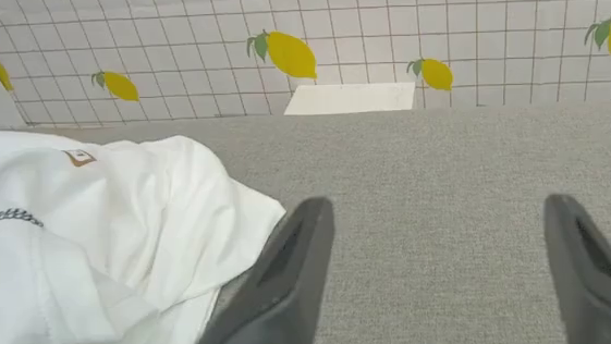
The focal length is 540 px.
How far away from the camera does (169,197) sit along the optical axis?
0.327m

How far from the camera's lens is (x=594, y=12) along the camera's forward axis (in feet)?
2.630

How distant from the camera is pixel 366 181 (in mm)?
358

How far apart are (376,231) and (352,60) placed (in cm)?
68.6

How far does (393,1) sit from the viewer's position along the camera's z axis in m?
0.875

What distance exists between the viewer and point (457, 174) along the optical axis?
0.343 metres

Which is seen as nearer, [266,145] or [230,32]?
[266,145]

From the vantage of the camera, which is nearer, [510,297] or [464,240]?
[510,297]

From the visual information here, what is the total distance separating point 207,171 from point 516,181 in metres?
0.193

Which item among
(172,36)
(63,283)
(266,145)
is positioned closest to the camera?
(63,283)

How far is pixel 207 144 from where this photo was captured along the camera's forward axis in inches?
17.87

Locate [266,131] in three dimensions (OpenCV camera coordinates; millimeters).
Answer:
(-30, -34, 452)

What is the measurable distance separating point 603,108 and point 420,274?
235mm

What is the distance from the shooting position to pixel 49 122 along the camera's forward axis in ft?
3.831

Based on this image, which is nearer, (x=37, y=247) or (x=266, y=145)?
(x=37, y=247)

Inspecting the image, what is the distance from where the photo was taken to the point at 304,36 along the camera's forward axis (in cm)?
95.2

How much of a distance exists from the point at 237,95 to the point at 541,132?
755 mm

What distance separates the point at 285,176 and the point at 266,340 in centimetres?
30.5

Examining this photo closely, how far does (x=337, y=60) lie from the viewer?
3.159 ft

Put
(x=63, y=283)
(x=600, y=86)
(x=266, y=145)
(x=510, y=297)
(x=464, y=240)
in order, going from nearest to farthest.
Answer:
(x=63, y=283) < (x=510, y=297) < (x=464, y=240) < (x=266, y=145) < (x=600, y=86)

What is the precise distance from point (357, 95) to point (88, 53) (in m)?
0.504

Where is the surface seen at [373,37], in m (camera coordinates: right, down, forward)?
(0.118, -0.235, 0.921)

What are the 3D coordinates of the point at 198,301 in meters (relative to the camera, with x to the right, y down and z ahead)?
(-0.054, 0.067, 0.292)
